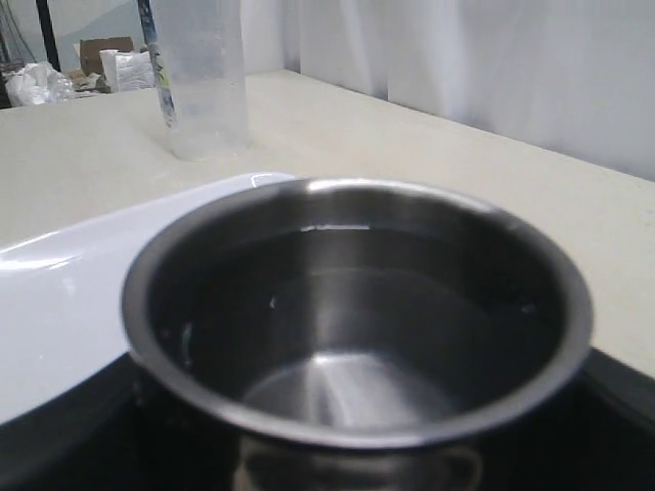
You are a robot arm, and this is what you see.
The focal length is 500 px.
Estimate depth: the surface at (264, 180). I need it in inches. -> Roughly 13.3 inches.
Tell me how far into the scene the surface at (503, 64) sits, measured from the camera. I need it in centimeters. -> Roughly 43.8 centimeters.
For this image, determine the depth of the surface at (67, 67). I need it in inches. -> Roughly 140.9 inches.
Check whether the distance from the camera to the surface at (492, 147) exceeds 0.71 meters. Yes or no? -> No.
